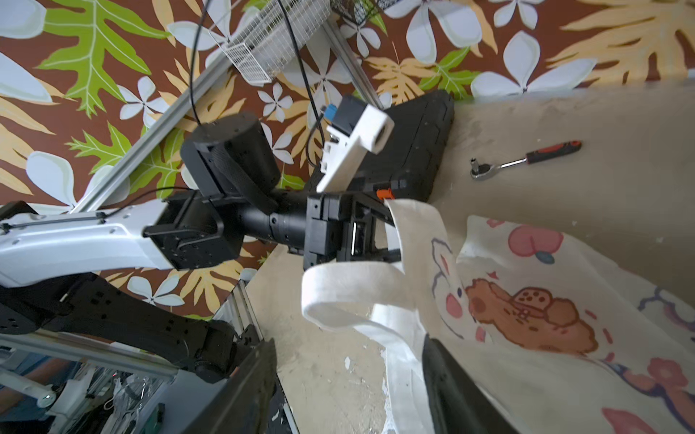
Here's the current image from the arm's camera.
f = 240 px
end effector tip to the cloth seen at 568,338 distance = 256mm
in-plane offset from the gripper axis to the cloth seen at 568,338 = 209mm to the right, 111mm down
